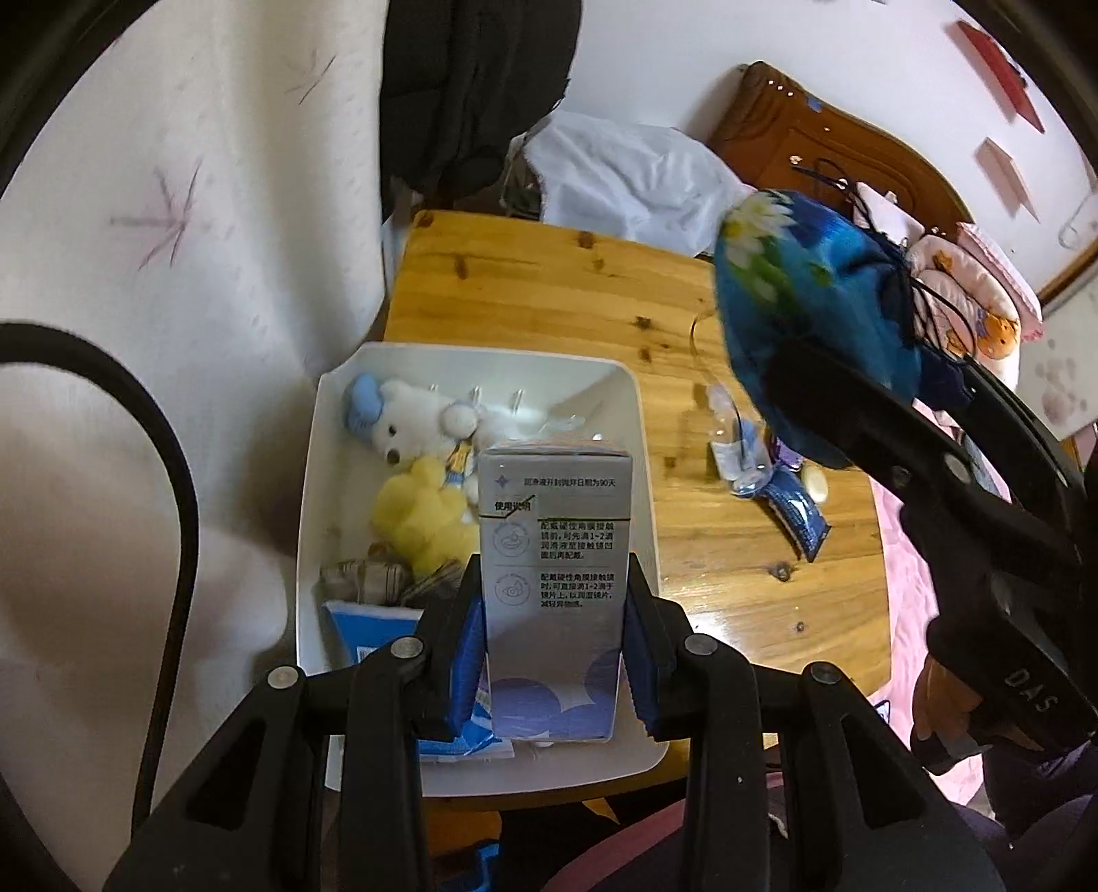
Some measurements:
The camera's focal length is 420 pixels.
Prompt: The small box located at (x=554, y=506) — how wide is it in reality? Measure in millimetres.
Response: 36 mm.

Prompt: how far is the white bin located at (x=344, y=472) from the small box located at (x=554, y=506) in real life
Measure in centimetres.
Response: 24.2 cm.

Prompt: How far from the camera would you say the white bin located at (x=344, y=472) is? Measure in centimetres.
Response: 28.8 cm.

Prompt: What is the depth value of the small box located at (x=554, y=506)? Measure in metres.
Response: 0.101 m.

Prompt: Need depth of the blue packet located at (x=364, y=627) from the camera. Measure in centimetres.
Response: 21.3 cm.

